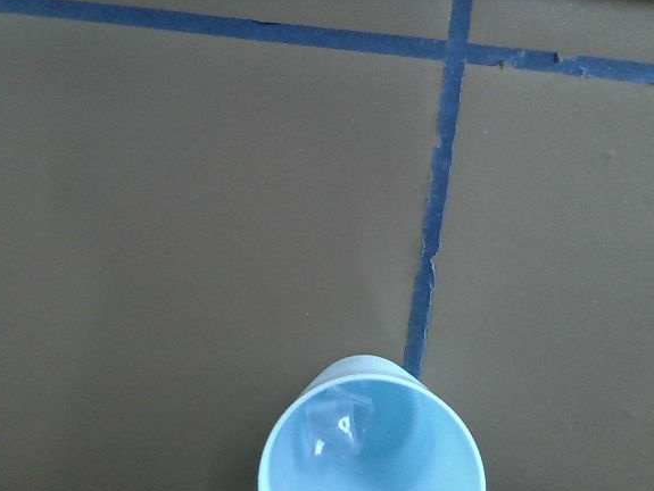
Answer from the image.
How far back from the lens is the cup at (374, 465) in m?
0.250 m.
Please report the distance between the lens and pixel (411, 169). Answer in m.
0.258 m.
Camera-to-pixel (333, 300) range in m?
0.260 m.
